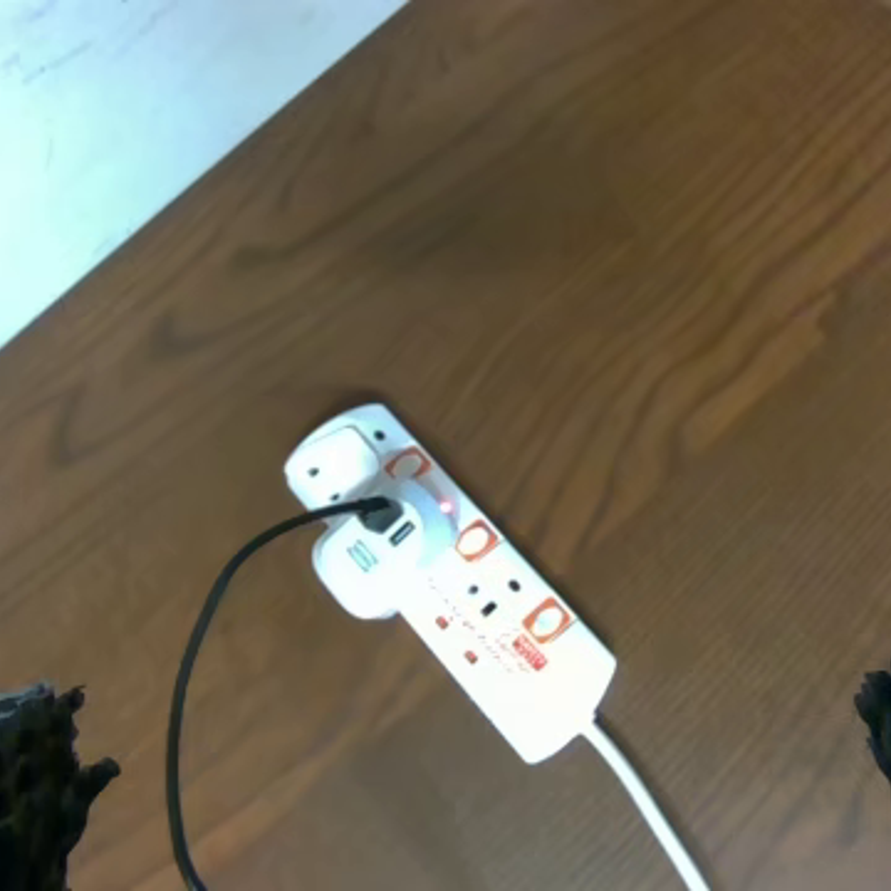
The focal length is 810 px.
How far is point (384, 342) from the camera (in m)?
0.49
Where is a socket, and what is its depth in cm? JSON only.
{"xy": [446, 577], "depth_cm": 41.4}
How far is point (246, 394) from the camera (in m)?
0.49
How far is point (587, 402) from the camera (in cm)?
45.6
